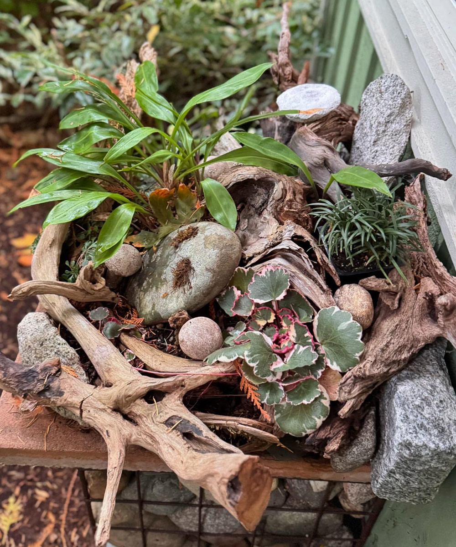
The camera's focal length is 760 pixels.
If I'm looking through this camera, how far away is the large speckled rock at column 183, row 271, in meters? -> 1.070 meters.
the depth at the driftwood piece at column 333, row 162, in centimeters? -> It's 113.1 centimeters away.
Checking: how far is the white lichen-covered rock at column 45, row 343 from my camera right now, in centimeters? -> About 105.9 centimeters.
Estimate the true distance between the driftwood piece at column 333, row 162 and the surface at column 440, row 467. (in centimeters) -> I'd say 46.3 centimeters.
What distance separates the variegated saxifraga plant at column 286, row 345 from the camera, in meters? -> Roughly 0.991 meters.
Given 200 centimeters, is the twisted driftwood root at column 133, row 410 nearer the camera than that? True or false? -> true
